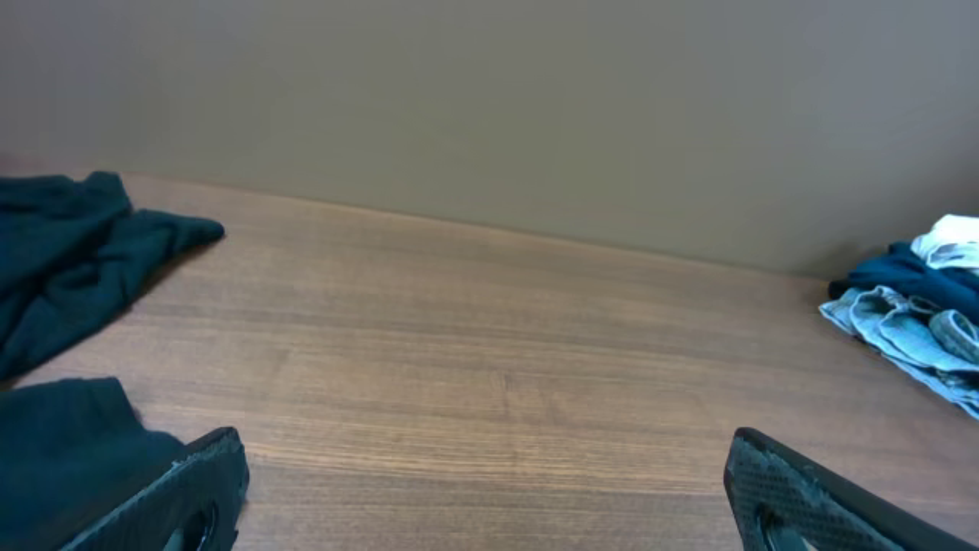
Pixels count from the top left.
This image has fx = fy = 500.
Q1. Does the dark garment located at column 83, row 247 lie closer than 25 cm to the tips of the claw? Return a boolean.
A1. false

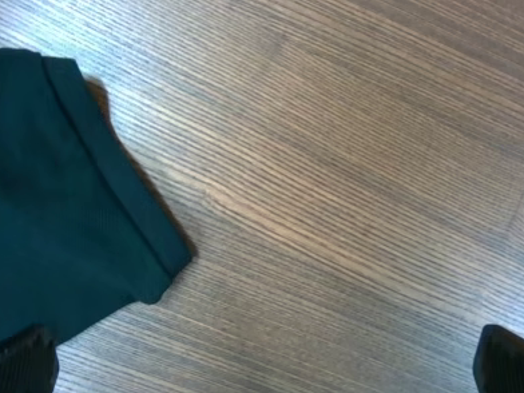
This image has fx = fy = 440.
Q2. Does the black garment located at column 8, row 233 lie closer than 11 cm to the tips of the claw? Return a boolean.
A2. false

